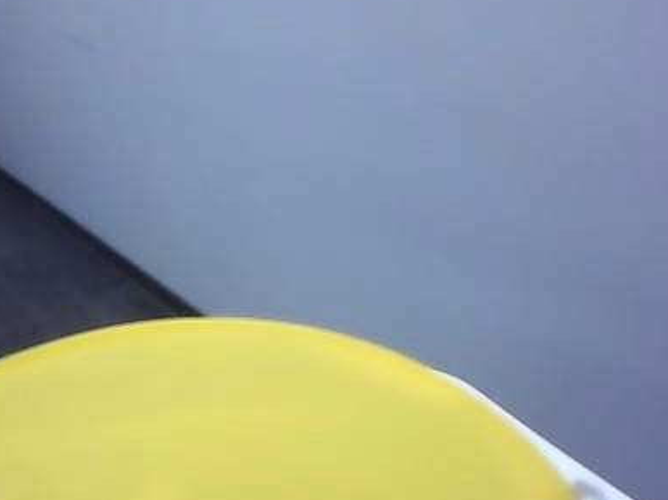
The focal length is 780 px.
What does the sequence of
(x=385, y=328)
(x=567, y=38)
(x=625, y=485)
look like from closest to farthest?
(x=567, y=38) < (x=625, y=485) < (x=385, y=328)

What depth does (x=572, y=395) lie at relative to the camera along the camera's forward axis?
850 mm

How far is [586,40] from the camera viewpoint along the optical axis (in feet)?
2.108

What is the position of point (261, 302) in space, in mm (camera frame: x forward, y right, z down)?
(1474, -137, 100)

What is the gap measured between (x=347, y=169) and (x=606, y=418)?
41.7 centimetres

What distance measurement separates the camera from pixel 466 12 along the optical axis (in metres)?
0.728

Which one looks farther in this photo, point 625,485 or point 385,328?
point 385,328

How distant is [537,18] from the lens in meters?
0.669

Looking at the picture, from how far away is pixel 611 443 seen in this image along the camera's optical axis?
0.832 m

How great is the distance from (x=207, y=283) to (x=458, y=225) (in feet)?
2.937

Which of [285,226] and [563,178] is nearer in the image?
[563,178]

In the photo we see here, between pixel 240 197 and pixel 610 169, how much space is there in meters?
0.749

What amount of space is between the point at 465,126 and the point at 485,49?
0.091 metres

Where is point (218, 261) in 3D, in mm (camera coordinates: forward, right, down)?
(1550, -230, 22)

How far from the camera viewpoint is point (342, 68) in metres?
0.919

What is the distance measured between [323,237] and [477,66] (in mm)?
451

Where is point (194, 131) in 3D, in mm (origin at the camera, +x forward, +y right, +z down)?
(1352, -244, -207)

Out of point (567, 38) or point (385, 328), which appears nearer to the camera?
point (567, 38)

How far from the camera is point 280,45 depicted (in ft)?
3.291

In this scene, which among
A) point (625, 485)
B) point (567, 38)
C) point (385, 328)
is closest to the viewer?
point (567, 38)

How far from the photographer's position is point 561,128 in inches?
27.64

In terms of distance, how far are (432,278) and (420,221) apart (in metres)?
0.078

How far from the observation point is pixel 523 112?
72.8 centimetres
